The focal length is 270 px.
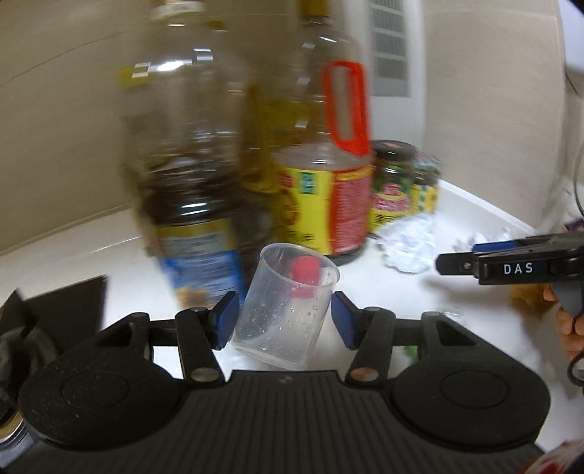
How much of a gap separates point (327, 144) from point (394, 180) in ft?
0.353

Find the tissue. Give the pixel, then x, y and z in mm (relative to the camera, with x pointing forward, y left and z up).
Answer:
(409, 248), at (279, -136, -19)

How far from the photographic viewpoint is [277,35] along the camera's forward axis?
0.350m

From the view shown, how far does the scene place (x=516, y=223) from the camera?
0.848 ft

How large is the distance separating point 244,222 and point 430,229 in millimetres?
228

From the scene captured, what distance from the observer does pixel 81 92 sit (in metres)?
0.265

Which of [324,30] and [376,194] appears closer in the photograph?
[324,30]

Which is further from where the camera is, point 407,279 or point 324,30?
point 407,279

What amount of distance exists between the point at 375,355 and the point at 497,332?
0.239 m

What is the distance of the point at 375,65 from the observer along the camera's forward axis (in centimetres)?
29.4

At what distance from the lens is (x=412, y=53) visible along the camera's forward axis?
304 mm

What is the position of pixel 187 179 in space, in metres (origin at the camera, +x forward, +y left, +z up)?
(0.162, 0.063, 0.032)

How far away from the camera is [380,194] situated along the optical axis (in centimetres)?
31.4

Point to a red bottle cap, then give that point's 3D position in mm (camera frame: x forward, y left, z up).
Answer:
[305, 272], at (156, -11, -24)

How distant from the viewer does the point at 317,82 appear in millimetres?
221

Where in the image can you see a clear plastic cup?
(285, 303)

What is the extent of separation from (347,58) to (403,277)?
9.48 inches

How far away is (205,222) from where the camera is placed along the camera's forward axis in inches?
6.60

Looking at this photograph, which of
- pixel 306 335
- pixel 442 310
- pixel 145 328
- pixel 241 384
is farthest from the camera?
pixel 442 310

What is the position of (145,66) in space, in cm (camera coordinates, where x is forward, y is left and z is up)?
(13.3, 9.0, 10.5)
